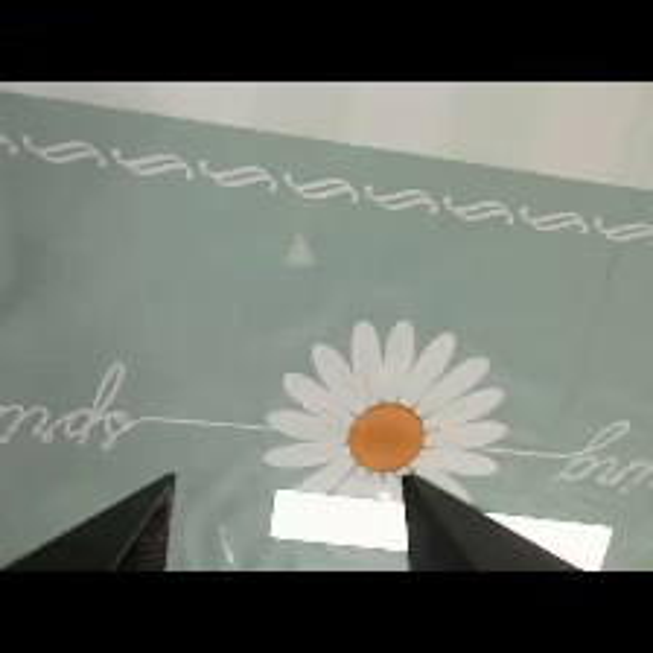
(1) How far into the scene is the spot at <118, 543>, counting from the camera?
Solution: 14.5 cm or so.
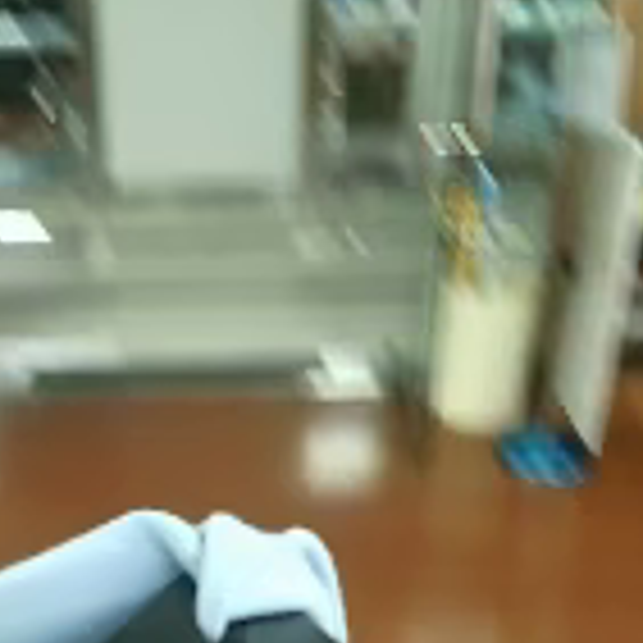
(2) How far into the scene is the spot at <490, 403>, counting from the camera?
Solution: 133.8 cm or so.
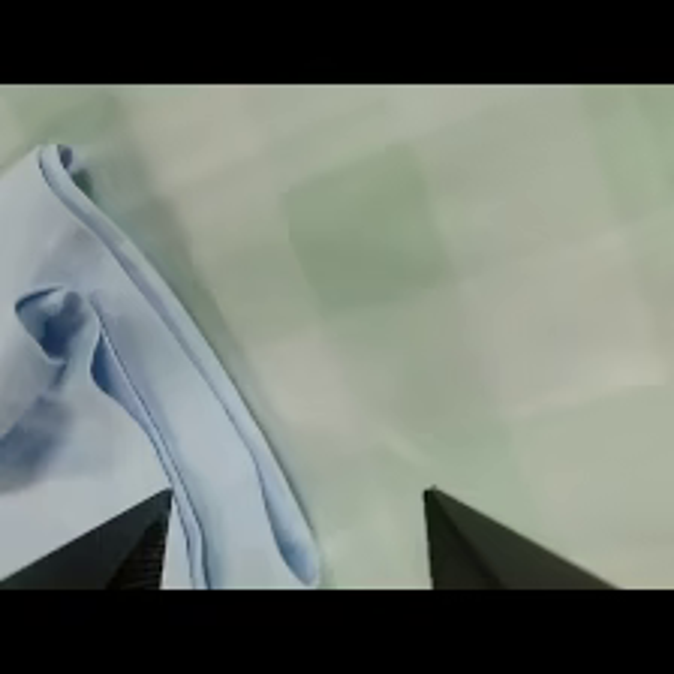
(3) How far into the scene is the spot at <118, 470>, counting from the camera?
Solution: 24.6 cm or so.
